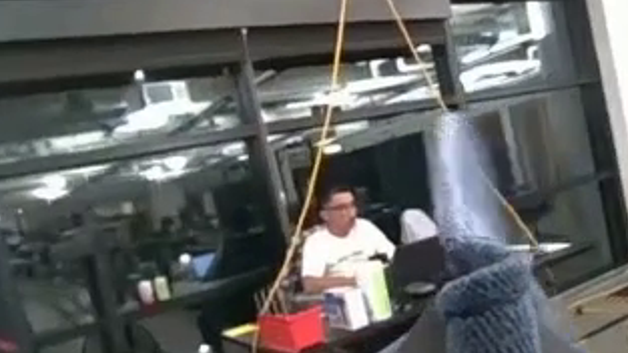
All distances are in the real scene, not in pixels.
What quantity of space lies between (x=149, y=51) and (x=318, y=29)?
3.362 ft

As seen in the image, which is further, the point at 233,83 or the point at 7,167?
the point at 233,83

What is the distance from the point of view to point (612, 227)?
17.354 feet

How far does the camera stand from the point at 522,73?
198.46 inches

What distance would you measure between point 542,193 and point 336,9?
224.9 cm

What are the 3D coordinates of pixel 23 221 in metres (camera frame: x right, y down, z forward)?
(-1.437, 0.234, 3.523)

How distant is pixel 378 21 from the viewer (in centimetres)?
431.5

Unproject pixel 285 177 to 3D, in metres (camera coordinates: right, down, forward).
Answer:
(-0.148, 0.009, 3.968)

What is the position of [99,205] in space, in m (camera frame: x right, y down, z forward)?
(-1.112, 0.160, 3.658)

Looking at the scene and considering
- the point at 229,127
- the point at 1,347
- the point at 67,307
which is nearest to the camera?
the point at 1,347

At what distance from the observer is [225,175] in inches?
153.41

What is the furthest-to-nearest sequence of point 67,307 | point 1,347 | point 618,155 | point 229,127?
point 618,155
point 229,127
point 67,307
point 1,347

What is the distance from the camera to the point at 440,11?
4543mm

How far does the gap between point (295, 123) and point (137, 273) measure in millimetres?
1258

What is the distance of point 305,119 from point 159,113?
2.791ft

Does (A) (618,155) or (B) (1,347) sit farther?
(A) (618,155)

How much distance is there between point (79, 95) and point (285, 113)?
1.12 metres

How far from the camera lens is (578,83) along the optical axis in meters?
5.30

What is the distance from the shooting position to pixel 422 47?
4546 mm

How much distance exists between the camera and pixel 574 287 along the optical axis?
507.2 cm

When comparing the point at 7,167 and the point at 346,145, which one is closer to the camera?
the point at 7,167

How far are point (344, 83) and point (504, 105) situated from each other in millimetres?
1455

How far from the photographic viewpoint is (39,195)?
11.674ft
